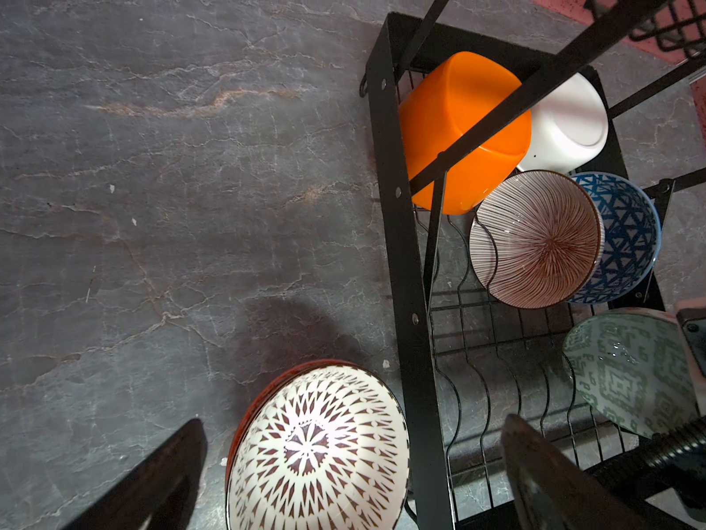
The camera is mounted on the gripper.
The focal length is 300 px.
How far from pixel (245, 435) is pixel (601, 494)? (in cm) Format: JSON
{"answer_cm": 15.5}
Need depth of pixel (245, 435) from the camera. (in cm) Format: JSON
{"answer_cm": 16.3}
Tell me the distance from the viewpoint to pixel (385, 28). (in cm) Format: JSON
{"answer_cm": 25.5}
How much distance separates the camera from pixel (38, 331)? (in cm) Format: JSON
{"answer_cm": 19.8}
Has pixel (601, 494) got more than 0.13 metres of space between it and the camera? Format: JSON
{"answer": false}
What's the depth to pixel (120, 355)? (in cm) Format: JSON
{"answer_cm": 20.9}
